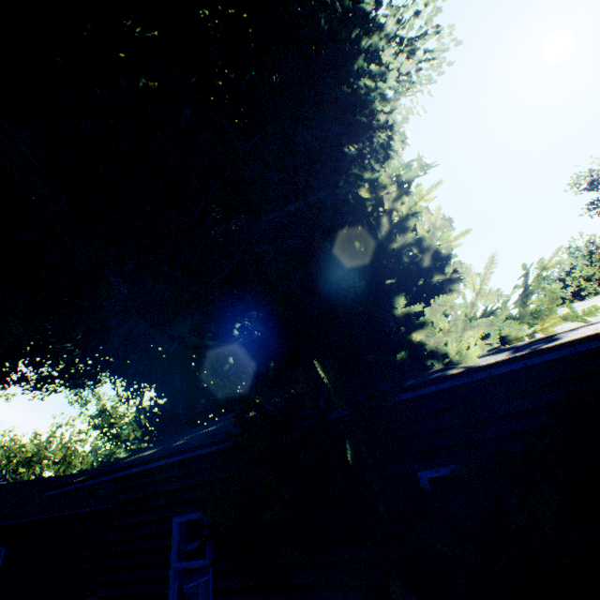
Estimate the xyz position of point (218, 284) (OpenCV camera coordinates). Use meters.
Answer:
(-1.31, -0.25, 4.83)

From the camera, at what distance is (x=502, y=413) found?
4.23 metres

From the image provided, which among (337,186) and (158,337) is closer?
(337,186)

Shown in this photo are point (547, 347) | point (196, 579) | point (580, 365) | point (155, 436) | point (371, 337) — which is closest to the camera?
point (547, 347)

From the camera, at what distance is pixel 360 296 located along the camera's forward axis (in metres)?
5.61

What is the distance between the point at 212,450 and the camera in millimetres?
4863

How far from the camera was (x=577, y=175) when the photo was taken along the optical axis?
2867 centimetres

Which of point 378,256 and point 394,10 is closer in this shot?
point 378,256

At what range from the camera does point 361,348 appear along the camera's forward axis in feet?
19.1

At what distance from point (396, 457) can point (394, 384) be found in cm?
156

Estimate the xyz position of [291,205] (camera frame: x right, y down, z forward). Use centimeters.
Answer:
(-15, -154, 491)

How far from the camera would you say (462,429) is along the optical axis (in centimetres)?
438

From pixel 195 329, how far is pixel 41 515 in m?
12.8

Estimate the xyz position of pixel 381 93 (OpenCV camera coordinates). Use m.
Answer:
(1.50, -3.81, 5.53)

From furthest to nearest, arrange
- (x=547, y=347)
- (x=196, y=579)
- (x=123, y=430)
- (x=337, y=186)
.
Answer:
(x=123, y=430) → (x=196, y=579) → (x=337, y=186) → (x=547, y=347)

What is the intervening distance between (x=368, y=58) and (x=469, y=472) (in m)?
6.98

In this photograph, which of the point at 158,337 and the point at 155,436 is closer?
the point at 158,337

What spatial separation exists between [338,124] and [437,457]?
21.5 ft

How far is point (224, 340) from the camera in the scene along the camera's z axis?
5.48m

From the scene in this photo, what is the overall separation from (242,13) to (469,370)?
7386 millimetres

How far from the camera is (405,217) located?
546cm

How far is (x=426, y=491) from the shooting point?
4078 millimetres

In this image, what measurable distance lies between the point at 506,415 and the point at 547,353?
140 cm
